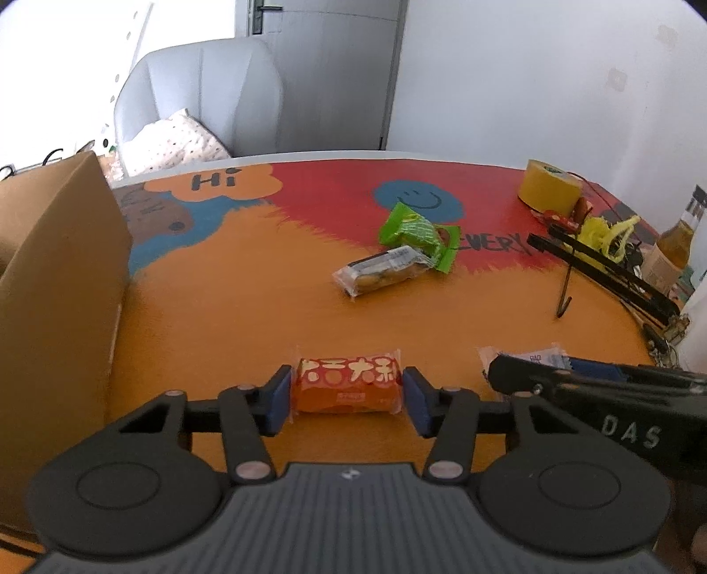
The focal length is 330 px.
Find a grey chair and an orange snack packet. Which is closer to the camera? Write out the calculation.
Grey chair: pixel (199, 97), depth ~ 70.9 cm
Orange snack packet: pixel (348, 385), depth ~ 13.6 cm
Comparison: 13.6 < 70.9
Closer to the camera: orange snack packet
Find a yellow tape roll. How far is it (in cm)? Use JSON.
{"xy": [550, 188], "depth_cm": 32.0}
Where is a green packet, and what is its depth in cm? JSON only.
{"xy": [418, 234], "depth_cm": 23.3}
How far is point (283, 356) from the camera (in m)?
0.178
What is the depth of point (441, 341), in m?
0.195
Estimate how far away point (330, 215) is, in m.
0.285
